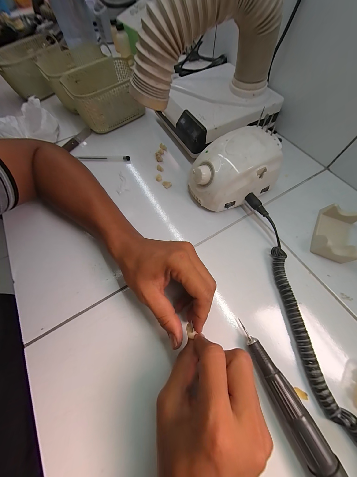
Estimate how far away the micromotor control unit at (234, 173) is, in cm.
28.4
